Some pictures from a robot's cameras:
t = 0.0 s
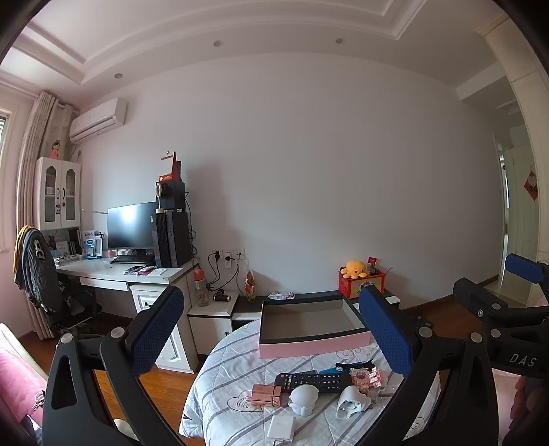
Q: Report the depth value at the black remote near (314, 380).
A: 0.32 m.
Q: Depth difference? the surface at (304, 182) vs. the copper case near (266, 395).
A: 1.30 m.
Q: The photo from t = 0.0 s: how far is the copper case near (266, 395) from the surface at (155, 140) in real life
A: 1.96 m.
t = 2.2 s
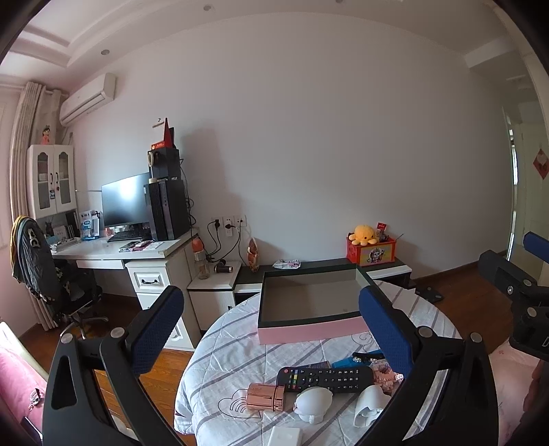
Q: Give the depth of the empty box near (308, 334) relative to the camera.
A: 0.38 m.
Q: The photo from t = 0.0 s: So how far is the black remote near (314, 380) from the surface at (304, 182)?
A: 1.43 m.
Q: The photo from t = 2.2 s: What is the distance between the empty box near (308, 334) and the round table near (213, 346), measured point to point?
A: 0.20 m.
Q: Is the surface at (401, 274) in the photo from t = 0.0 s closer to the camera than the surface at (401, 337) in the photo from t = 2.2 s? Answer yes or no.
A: No.
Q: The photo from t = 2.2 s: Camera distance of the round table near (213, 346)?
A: 0.38 m.
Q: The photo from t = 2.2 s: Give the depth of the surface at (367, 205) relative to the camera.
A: 1.48 m.
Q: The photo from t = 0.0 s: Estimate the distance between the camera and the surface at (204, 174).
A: 1.59 m.
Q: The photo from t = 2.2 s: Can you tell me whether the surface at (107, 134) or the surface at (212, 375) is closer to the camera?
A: The surface at (212, 375).
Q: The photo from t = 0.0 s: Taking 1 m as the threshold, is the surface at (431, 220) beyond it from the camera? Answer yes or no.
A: Yes.
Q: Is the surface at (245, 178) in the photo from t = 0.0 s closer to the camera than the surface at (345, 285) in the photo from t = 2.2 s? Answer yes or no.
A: No.
